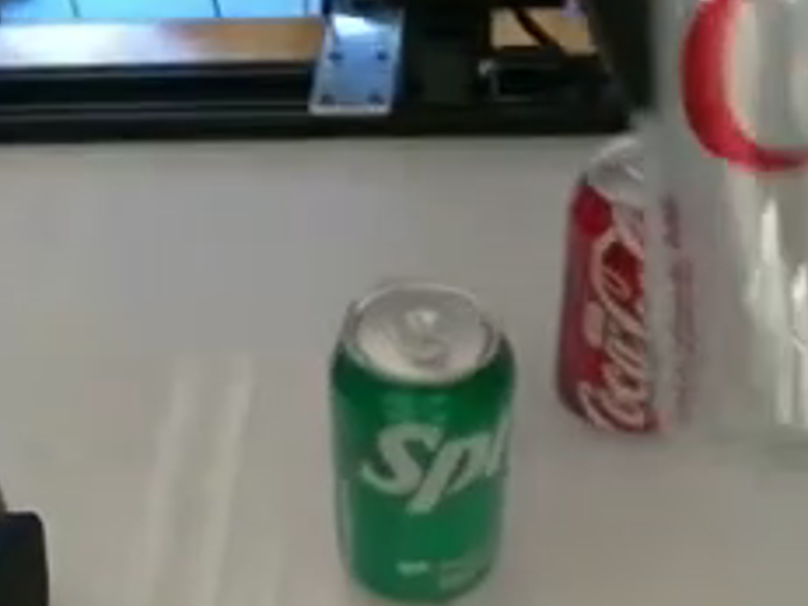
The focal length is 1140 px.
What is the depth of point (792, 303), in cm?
24.3
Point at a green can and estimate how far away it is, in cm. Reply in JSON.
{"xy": [421, 362], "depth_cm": 37.2}
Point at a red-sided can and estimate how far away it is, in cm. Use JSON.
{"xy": [606, 362], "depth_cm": 47.4}
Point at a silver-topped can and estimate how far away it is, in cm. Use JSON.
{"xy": [802, 40], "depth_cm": 22.7}
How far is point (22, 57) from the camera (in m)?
0.809
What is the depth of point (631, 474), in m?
0.489
